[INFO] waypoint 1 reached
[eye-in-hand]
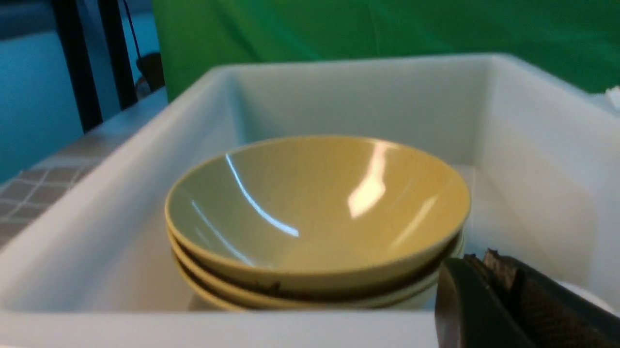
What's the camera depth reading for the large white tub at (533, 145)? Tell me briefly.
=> 49.3 centimetres.
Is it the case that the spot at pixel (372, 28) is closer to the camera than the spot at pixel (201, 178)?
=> no
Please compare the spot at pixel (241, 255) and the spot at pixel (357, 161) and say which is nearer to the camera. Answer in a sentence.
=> The spot at pixel (241, 255) is closest.
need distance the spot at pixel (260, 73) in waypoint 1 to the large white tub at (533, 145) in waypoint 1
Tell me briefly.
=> Approximately 35.7 centimetres.
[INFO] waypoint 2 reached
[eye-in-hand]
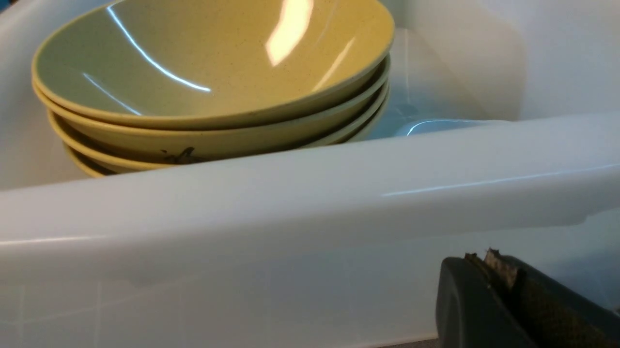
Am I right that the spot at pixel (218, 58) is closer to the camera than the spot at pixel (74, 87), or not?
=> no
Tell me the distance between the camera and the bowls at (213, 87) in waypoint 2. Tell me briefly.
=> Depth: 38.1 centimetres.
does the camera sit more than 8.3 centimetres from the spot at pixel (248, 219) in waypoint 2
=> yes
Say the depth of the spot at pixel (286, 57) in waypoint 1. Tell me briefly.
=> Estimated at 65.5 centimetres.
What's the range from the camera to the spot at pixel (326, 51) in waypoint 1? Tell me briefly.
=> Close to 64.6 centimetres.
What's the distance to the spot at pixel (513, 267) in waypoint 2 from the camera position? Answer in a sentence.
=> That's 10.5 centimetres.
